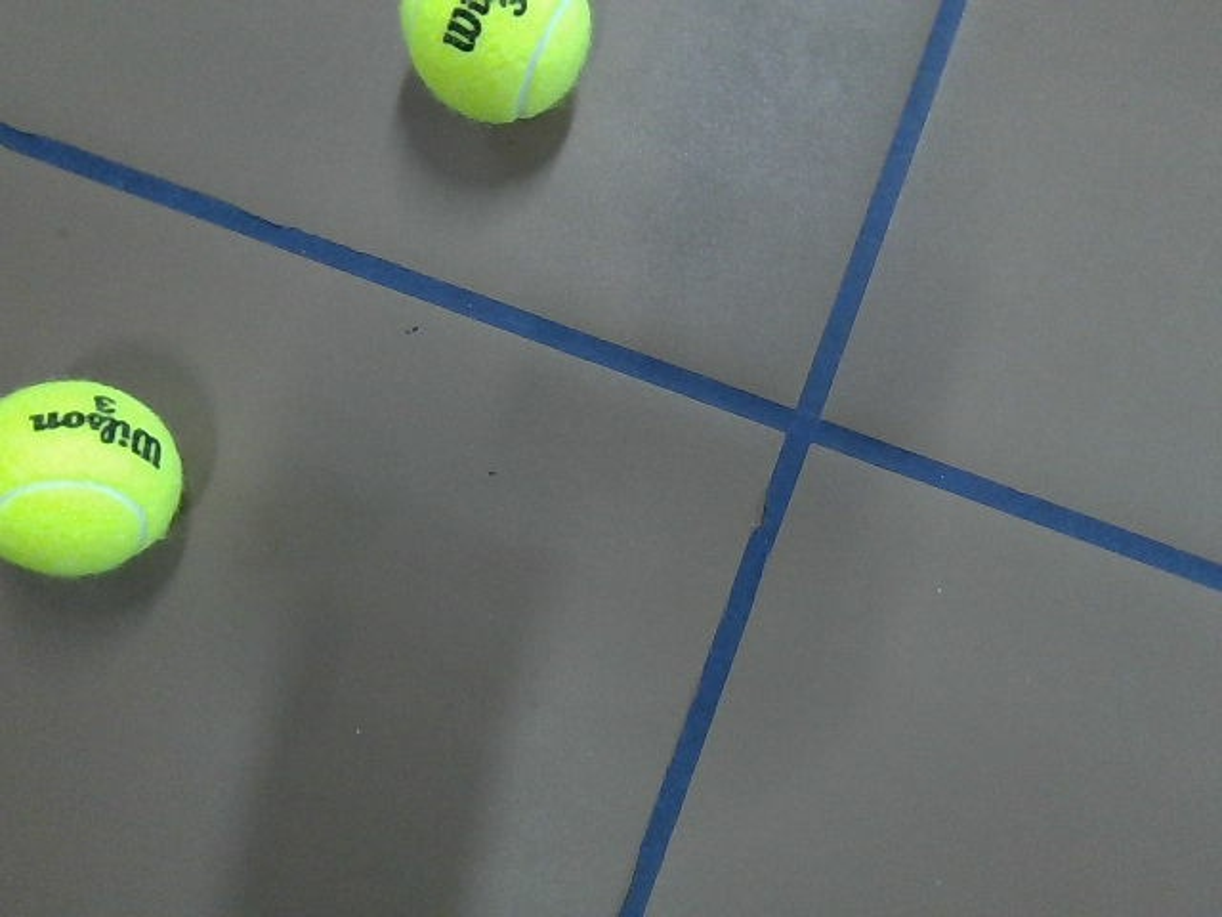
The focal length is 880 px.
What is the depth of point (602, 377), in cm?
35.2
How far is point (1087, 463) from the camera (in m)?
0.353
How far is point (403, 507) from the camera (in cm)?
34.8
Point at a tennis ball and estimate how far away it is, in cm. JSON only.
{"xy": [90, 467], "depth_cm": 29.0}
